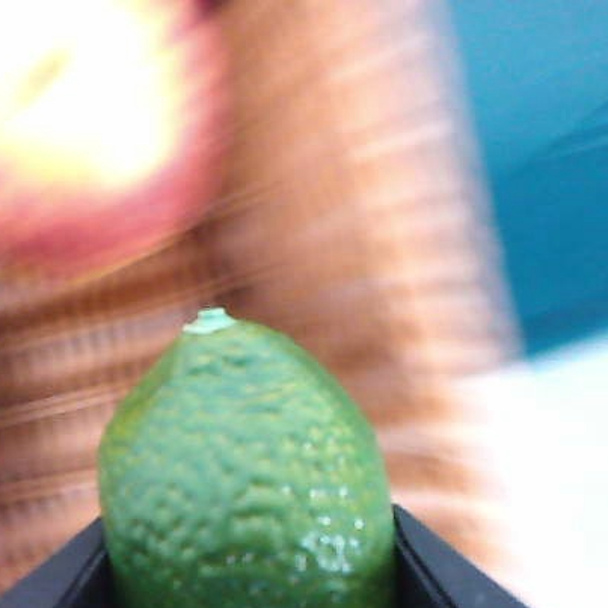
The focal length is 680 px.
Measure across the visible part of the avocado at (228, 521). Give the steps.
Actual size: about 4.3 cm
Edge pixels: (104, 532), (391, 508)
Size in the image = sqrt((391 - 104)^2 + (532 - 508)^2) = 288 px
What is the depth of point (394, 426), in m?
0.149
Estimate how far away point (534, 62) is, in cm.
22.7
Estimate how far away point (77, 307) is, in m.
0.199
